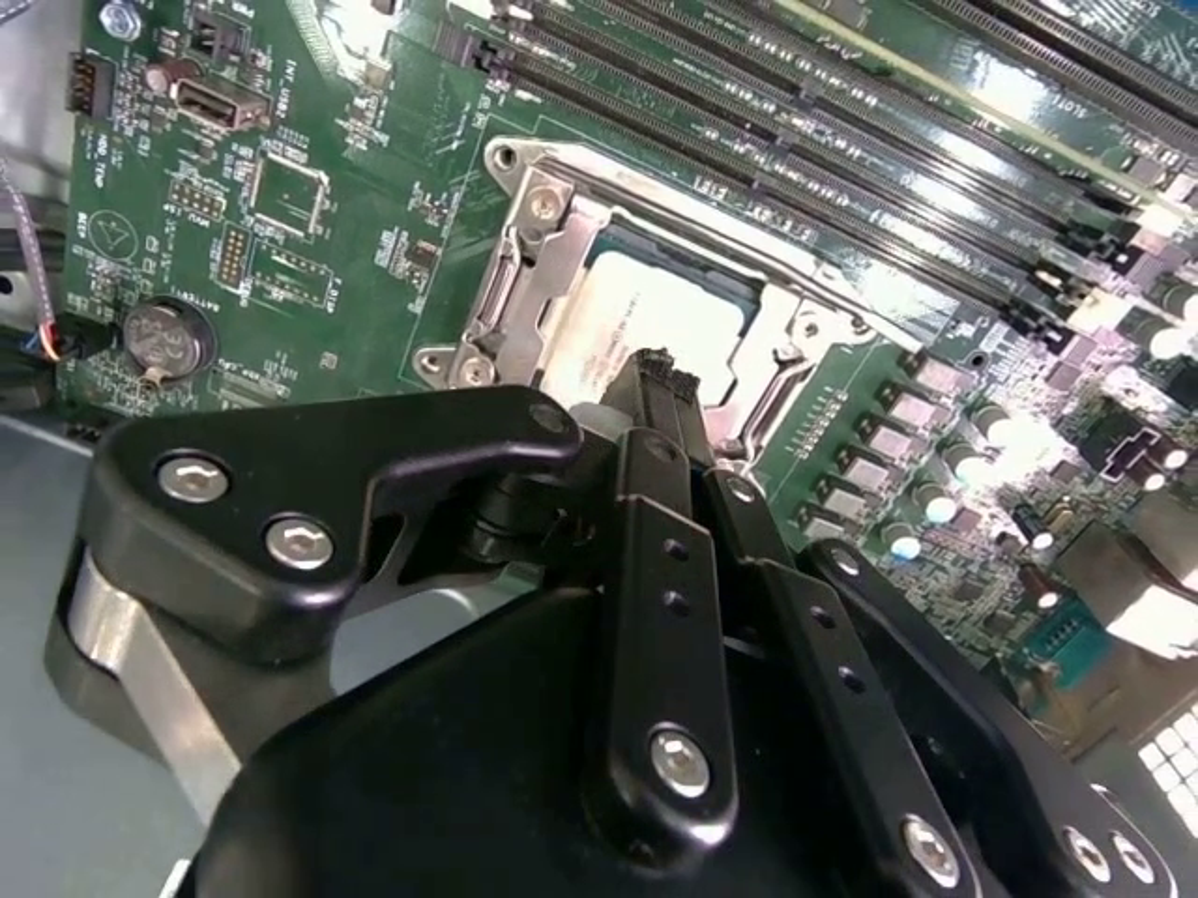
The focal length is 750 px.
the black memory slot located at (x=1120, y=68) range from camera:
0.146 metres.
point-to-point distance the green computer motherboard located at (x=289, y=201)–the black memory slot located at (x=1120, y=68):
0.181 metres.
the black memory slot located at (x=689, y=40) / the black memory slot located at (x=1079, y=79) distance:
0.078 metres.
